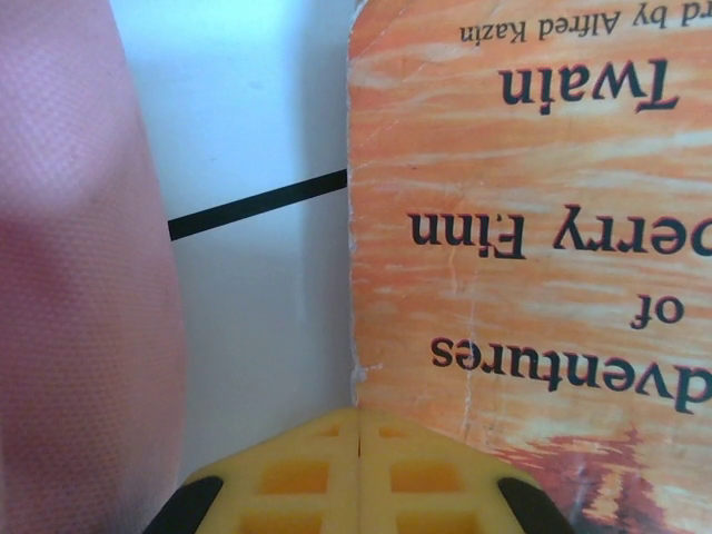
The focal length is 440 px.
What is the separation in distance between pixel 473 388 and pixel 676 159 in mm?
49

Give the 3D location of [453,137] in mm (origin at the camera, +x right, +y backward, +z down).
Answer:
(17, -75, -22)

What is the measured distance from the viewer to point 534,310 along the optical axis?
0.075 metres

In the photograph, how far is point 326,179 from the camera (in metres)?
0.096

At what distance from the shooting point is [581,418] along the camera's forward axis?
7.5cm

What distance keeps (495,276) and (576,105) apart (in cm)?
3.0

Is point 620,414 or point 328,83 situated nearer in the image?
point 620,414

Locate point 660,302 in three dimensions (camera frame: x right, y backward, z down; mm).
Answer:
(48, -68, 5)

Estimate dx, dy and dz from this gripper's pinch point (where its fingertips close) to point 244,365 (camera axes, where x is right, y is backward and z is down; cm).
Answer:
(-2.5, 0.0, -1.4)

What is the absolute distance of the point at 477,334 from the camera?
0.260ft

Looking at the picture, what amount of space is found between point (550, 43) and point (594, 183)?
0.022 meters

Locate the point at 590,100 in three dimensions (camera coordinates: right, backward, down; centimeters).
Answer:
(3.6, -6.6, -2.6)

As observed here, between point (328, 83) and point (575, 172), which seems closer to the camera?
point (575, 172)

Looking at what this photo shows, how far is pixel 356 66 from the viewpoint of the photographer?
7.8 centimetres

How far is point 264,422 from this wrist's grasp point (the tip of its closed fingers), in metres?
0.021

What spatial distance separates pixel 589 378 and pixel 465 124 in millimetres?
48

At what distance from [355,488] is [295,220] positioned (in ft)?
0.178

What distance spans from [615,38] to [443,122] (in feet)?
0.089

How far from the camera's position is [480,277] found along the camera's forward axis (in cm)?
7.7

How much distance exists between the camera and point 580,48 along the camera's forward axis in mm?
65

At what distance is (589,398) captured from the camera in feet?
0.243

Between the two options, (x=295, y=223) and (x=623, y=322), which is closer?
(x=623, y=322)

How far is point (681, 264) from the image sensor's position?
66 mm

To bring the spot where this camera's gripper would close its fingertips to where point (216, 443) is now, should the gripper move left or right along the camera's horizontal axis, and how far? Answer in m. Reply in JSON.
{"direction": "left", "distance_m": 0.031}
